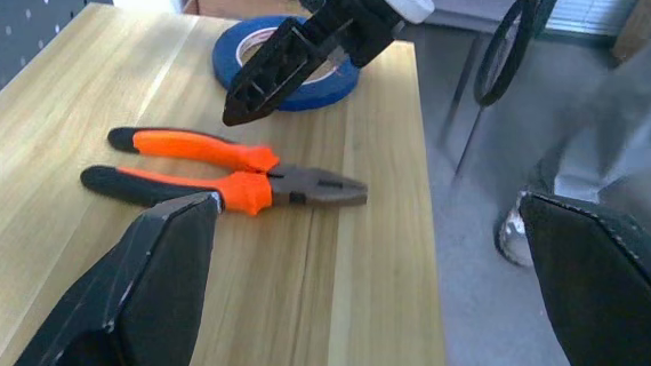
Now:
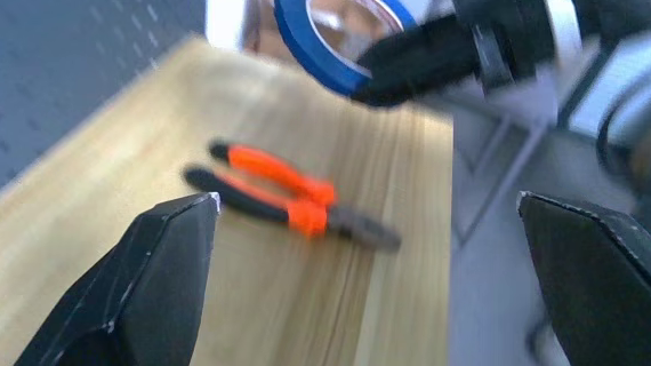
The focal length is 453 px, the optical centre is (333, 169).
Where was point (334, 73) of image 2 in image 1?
moved
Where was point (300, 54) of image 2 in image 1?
moved
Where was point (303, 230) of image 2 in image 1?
[244, 210]
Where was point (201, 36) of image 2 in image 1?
[106, 5]
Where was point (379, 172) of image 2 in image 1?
[331, 117]
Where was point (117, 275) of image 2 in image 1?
on the gripper
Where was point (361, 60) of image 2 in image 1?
moved
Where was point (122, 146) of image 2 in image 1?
[8, 156]
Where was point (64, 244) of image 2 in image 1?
out of view
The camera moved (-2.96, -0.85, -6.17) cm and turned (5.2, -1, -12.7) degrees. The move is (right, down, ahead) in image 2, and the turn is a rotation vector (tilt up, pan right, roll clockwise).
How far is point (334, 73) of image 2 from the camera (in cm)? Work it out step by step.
Same point in image 1: it moved, so can't triangulate
Depth ≈ 24.7 cm
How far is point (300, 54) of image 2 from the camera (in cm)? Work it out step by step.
Same point in image 1: it moved, so can't triangulate
Depth ≈ 24.9 cm
